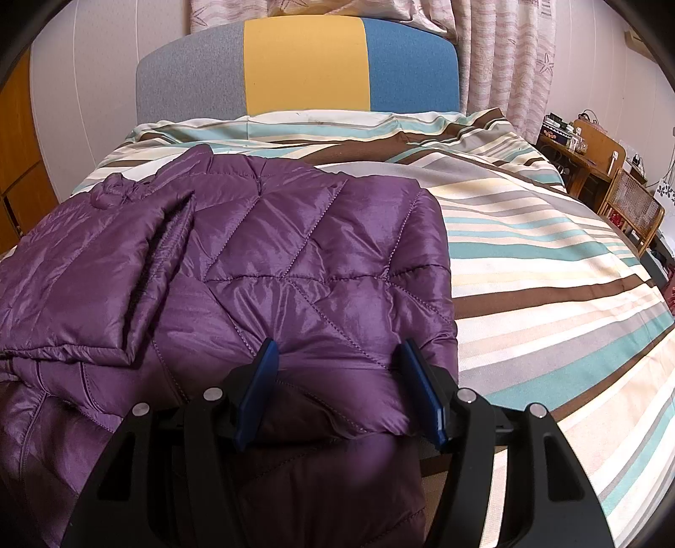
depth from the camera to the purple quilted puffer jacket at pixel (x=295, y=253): 13.9 centimeters.
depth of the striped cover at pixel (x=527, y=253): 18.3 centimeters.
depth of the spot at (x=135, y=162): 40.5 centimeters.
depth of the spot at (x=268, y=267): 13.5 centimeters.
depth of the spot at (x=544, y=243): 19.6 centimeters.
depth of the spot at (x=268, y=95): 59.8 centimeters.
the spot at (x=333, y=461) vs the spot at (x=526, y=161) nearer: The spot at (x=333, y=461).
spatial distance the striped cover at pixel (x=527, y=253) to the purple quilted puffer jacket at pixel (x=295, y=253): 19.4 centimeters.
